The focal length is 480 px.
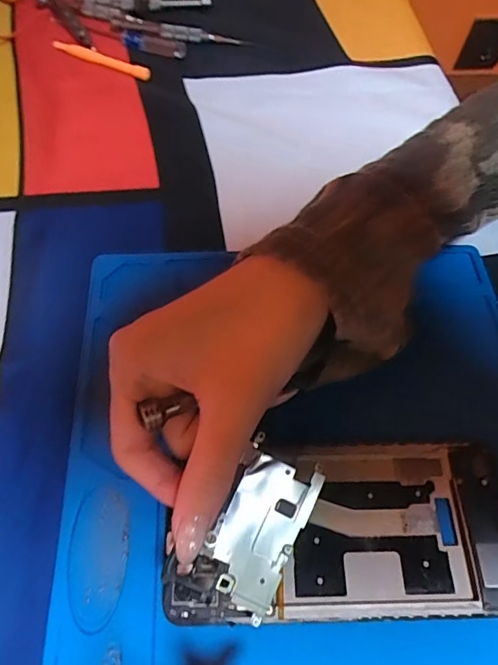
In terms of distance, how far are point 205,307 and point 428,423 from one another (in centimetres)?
13.0

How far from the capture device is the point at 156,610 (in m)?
0.195

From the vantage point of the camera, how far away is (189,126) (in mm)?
338

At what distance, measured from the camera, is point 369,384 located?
0.802ft

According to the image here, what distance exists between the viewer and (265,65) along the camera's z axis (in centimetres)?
37.8

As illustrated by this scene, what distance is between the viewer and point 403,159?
0.213 metres

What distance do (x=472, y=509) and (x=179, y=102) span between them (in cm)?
32.3

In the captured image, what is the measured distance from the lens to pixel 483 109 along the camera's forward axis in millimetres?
254

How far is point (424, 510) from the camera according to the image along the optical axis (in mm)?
215

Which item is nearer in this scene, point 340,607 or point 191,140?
point 340,607

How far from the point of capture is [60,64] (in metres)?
0.362

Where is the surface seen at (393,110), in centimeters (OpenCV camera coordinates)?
(10.9, -16.7, 36.0)

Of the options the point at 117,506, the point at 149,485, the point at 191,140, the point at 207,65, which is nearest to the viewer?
the point at 149,485

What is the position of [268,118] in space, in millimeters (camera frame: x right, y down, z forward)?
(14, -155, 345)

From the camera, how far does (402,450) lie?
0.741 ft

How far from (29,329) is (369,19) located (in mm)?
419

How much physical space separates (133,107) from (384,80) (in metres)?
0.194

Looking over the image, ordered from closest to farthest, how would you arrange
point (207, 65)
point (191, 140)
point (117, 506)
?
point (117, 506)
point (191, 140)
point (207, 65)

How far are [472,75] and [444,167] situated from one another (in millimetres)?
857

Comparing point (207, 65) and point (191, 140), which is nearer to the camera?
point (191, 140)

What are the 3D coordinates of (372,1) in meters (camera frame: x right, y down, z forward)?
(0.111, -0.297, 0.429)

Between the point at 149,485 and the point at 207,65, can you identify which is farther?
the point at 207,65

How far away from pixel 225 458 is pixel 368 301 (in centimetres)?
7.9
